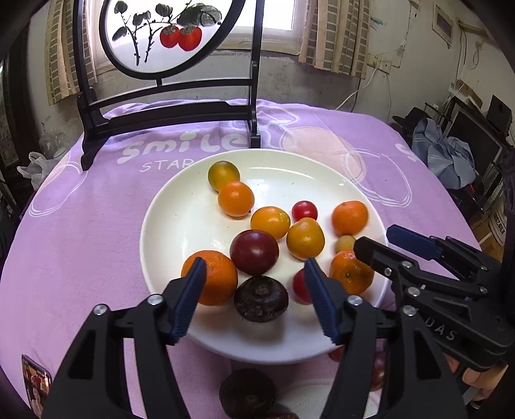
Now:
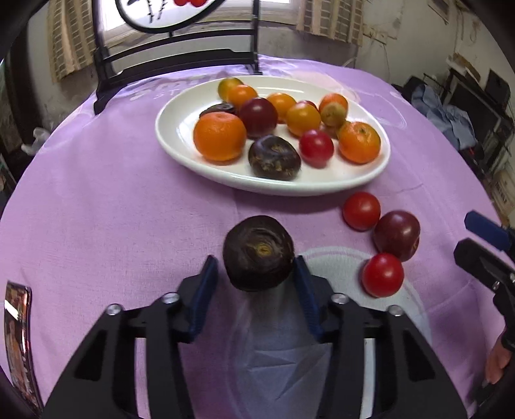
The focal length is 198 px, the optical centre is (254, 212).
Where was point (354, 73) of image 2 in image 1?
[359, 120]
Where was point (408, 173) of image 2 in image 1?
hidden
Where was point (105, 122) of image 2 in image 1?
[90, 198]
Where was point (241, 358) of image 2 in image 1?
out of view
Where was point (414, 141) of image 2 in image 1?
[418, 220]
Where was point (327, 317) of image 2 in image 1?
on the gripper
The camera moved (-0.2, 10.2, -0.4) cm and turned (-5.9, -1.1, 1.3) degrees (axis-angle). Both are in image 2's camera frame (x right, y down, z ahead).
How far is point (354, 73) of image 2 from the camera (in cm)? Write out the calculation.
Match in image 1: (359, 120)
Lens distortion: too large to triangulate
Depth by eye ≈ 40.7 cm
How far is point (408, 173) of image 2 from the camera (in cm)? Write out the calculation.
Match in image 1: hidden, so can't triangulate
Depth by eye ≈ 19.2 cm
